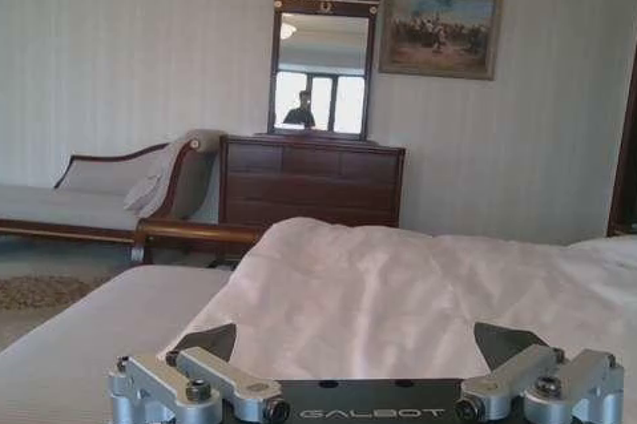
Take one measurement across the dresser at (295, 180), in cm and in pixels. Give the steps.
Physical size ≈ 113.2 cm
Opposite edges: (221, 180), (401, 181)
Apparent size = √((401 − 221)² + (181 − 180)²) = 180 px
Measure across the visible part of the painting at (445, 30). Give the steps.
Physical size ≈ 78.7 cm
Opposite edges: (383, 26), (497, 35)
Apparent size = √((497 − 383)² + (35 − 26)²) = 114 px
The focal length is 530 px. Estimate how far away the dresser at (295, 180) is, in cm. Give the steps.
Depth = focal length × physical size ÷ apparent size = 530 × 113.2 ÷ 180 = 333.3 cm
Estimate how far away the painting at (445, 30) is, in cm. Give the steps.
Depth = focal length × physical size ÷ apparent size = 530 × 78.7 ÷ 114 = 365.9 cm
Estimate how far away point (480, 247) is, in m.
1.595
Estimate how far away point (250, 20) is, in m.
3.632
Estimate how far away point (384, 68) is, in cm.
365.2
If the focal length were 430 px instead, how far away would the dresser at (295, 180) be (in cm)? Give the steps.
Depth = focal length × physical size ÷ apparent size = 430 × 113.2 ÷ 180 = 270.4 cm
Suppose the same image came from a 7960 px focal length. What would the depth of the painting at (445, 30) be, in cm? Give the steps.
Depth = focal length × physical size ÷ apparent size = 7960 × 78.7 ÷ 114 = 5495.2 cm
